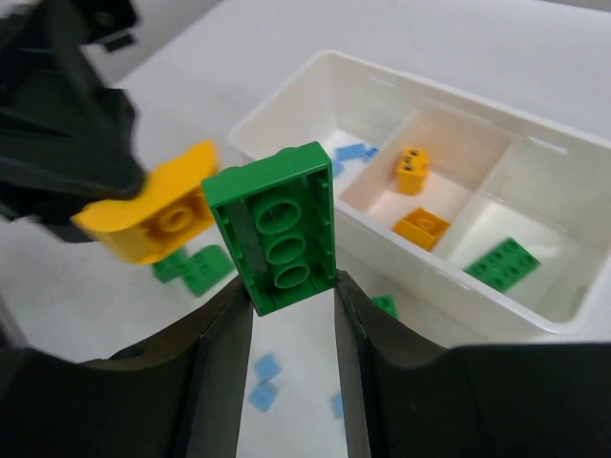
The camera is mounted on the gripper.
When you look at this photo, can you tell me which of the two, the green studded plastic brick seen at [270, 204] or the white tray seen at [516, 176], is positioned farther away from the camera that took it? the white tray
Not the length, the width: how wide is the green studded plastic brick seen at [270, 204], in centimetres? around 3.1 cm
Jaw opening for the blue brick seen at [262, 398], in centimetres? around 1.8 cm
